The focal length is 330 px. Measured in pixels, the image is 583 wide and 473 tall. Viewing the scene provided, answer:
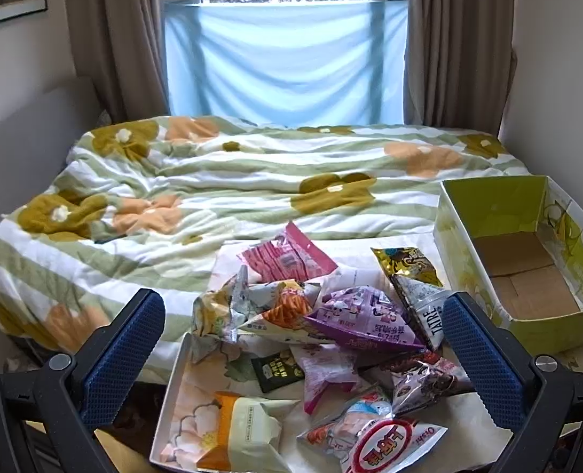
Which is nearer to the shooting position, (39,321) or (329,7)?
(39,321)

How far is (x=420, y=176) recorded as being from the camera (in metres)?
1.08

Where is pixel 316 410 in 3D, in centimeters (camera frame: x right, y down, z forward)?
(2.9, 22.0, 37.2)

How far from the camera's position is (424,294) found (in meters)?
0.40

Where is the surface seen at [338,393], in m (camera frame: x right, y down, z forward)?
(0.056, 0.198, 0.377)

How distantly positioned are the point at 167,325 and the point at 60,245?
435 mm

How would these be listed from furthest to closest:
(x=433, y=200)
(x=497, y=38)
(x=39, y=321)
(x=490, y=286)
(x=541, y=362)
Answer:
(x=497, y=38) → (x=433, y=200) → (x=39, y=321) → (x=490, y=286) → (x=541, y=362)

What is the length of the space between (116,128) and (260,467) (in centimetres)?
135.4

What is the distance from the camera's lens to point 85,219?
0.91m

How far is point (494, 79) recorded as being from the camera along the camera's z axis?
1278mm

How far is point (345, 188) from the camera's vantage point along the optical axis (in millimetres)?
1032

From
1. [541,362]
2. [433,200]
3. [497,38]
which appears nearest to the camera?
[541,362]

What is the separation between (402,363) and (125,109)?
1.68 meters

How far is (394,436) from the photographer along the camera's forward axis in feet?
0.88

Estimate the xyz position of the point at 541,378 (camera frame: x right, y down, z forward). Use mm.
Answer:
(61, 38, 59)

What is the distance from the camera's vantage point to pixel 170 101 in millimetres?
1617

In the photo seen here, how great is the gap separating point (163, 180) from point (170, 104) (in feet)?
2.20

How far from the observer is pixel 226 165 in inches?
45.30

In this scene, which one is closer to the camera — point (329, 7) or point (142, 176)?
point (142, 176)

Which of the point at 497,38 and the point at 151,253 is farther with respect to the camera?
the point at 497,38

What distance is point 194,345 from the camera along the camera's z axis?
42.3 centimetres

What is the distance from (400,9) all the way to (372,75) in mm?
391

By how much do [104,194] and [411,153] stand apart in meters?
1.11
